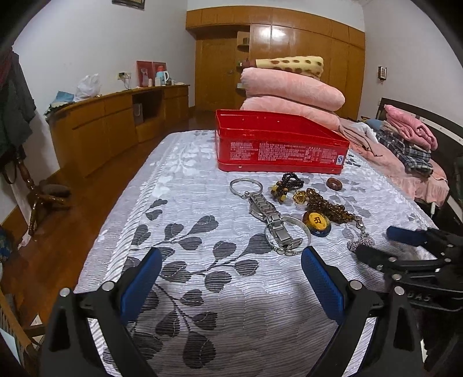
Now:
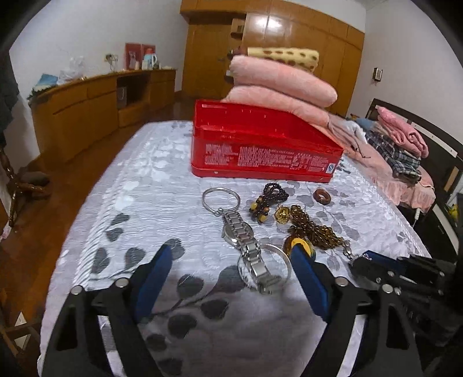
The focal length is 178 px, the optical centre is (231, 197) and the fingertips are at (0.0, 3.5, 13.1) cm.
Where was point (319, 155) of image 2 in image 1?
[328, 147]
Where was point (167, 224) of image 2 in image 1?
[201, 205]
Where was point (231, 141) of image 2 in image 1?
[252, 139]
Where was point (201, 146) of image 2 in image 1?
[226, 143]
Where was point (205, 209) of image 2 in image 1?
[233, 194]
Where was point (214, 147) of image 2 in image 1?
[237, 144]
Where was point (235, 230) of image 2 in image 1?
[260, 206]
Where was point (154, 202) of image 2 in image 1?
[187, 190]
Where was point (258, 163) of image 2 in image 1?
[275, 157]
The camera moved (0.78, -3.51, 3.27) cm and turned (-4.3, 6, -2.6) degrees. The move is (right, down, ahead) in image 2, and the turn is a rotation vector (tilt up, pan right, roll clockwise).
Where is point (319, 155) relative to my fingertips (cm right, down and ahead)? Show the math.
Match in image 1: (328, 147)
Lens distortion: too large to triangulate
Estimated depth: about 24.8 cm
Right of the camera: about 13.6 cm
Down from the camera: about -6.6 cm
Offset = (right, down, depth) - fingertips = (13.6, -6.6, 24.8) - (0.0, 3.5, 13.1) = (13.6, -10.1, 11.7) cm
Would closing now pinch that exact spot? no
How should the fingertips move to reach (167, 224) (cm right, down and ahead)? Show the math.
Match in image 1: (201, 205)
Lens distortion: small
With the camera's turn undone = (201, 205) rotated by (4.3, -6, 2.6) degrees = (181, 190)
Parallax in y = 190 - 224 = -34 px
Pixels from centre = 190 - 197 = -7 px
Depth = (focal length * move down - pixels from centre * move ahead) / parallax = (178 * (-3.51) - (-7) * 3.27) / (-34) = (-624.78 - (-22.89)) / (-34) = -601.89 / (-34) = 17.7 cm
Right of the camera: about -6.7 cm
Down from the camera: about 2.8 cm
Offset = (right, down, depth) - fingertips = (-6.7, 2.8, 17.7) - (0.0, 3.5, 13.1) = (-6.7, -0.7, 4.6) cm
Would closing now pinch that exact spot? no
